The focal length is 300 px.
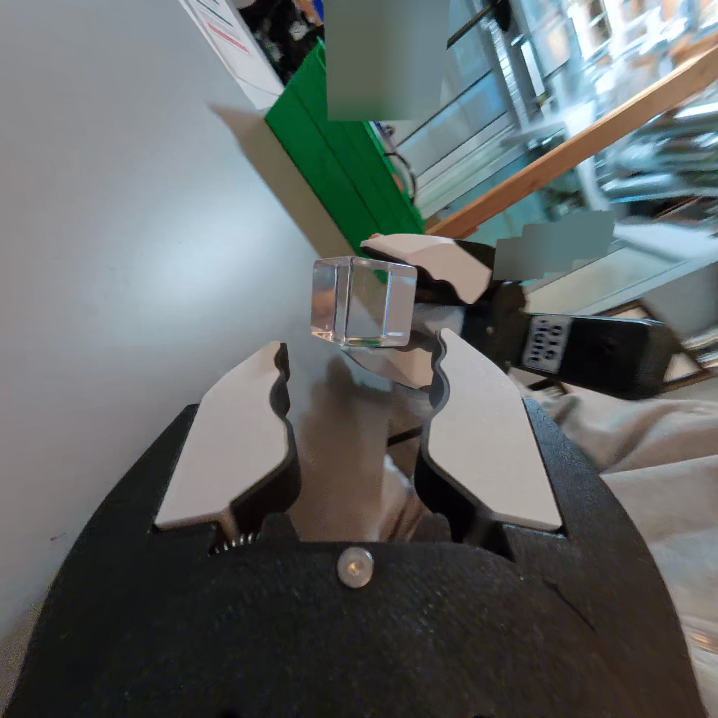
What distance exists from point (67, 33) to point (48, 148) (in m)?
0.102

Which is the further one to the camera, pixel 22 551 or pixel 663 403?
pixel 663 403

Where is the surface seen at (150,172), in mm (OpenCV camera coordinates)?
(-122, -109, 179)

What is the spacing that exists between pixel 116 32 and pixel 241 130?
113mm

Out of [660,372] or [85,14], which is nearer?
[660,372]

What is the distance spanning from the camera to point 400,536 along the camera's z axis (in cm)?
25.5

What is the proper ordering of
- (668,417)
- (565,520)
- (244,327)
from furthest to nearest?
(668,417), (244,327), (565,520)

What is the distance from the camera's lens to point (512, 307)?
21.5 centimetres

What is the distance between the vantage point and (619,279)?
2961 mm

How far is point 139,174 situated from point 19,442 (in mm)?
154

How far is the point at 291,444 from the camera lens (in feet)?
0.252

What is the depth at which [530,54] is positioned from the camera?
4.034m

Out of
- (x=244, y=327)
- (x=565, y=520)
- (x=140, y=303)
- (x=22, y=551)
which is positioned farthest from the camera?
(x=244, y=327)

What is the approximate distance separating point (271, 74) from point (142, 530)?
0.679 m

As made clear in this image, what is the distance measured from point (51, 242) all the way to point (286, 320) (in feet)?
0.430

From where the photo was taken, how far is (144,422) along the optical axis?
11.8 cm

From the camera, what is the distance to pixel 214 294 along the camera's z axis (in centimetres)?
17.9

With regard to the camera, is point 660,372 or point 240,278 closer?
point 660,372

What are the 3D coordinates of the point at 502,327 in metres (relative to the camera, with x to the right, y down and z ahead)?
(0.100, -0.022, 0.213)

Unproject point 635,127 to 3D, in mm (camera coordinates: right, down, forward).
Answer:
(1961, -1643, 2160)

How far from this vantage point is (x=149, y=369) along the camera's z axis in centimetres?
12.9

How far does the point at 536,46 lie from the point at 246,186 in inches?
219.12

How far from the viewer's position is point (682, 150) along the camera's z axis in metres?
2.125
